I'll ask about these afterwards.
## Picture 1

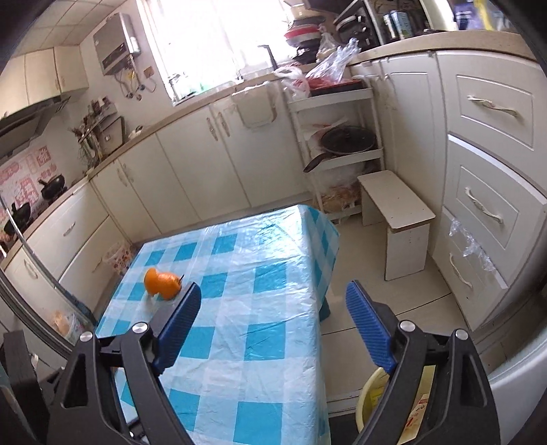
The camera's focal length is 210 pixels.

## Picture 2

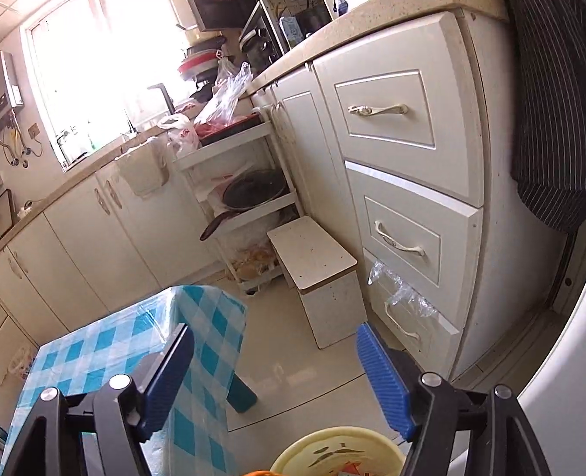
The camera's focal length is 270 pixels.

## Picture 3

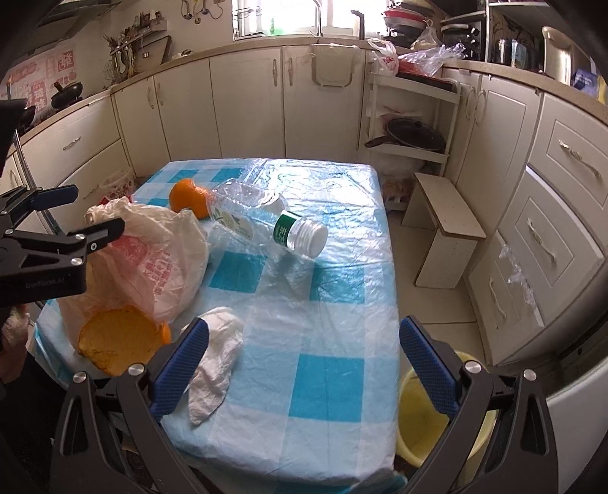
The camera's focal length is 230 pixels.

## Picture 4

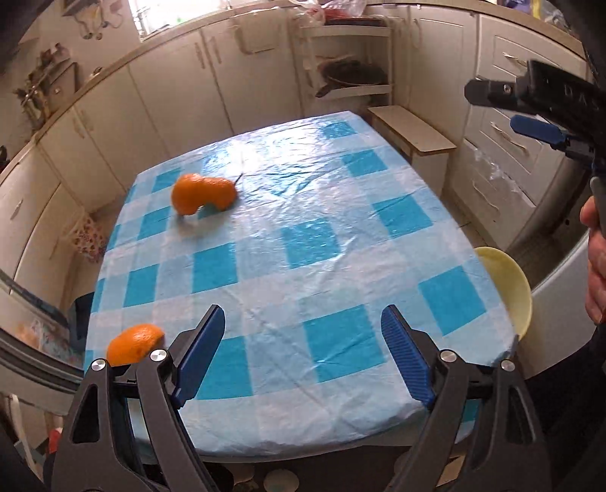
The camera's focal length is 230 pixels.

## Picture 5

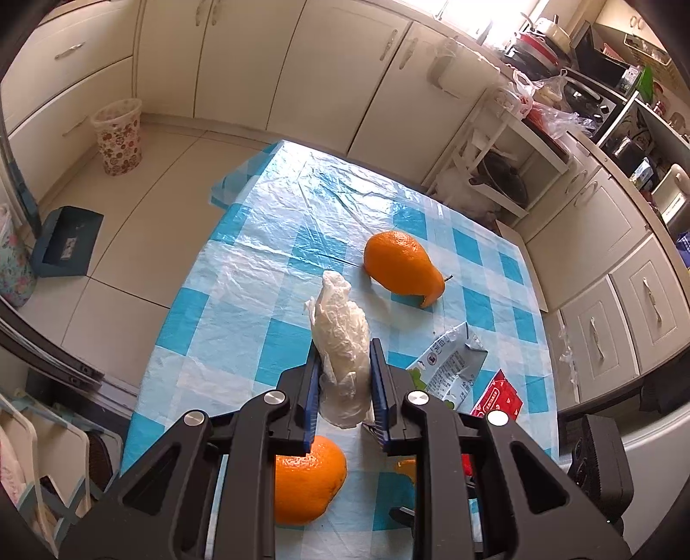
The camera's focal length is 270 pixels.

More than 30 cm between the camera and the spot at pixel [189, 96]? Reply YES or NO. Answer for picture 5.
YES

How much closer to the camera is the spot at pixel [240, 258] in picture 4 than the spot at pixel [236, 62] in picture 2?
102.4 cm

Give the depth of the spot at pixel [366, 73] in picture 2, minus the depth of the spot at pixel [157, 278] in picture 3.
14.4 cm

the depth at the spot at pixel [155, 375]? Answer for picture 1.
About 5.0 cm

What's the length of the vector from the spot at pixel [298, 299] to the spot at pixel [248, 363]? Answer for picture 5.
About 7.4 cm

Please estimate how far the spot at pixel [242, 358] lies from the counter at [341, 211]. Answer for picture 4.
About 19.1 cm

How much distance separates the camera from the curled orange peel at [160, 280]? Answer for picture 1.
About 36.4 cm

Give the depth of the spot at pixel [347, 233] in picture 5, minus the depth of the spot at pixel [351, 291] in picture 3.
7.0 cm

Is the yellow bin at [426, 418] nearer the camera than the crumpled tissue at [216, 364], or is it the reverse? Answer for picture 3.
The crumpled tissue

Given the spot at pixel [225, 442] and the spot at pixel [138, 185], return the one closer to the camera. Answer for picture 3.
The spot at pixel [225, 442]

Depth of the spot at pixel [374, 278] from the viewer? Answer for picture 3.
About 24.5 cm

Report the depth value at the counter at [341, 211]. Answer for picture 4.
About 27.0 cm

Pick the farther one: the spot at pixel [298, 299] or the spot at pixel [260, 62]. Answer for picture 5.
The spot at pixel [260, 62]

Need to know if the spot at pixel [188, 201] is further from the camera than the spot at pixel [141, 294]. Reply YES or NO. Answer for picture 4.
YES

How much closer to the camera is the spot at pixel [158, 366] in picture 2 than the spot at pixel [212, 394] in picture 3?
7.8 cm

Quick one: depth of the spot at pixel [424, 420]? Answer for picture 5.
About 6.8 cm

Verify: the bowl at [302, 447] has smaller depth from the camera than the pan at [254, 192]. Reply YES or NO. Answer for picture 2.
YES

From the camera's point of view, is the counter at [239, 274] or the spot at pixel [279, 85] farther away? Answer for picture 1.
The spot at pixel [279, 85]

